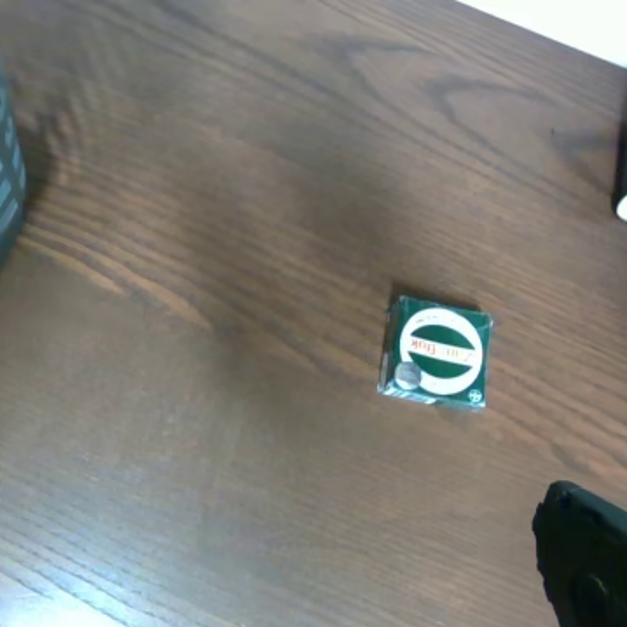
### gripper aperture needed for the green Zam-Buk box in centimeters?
approx. 6.5 cm

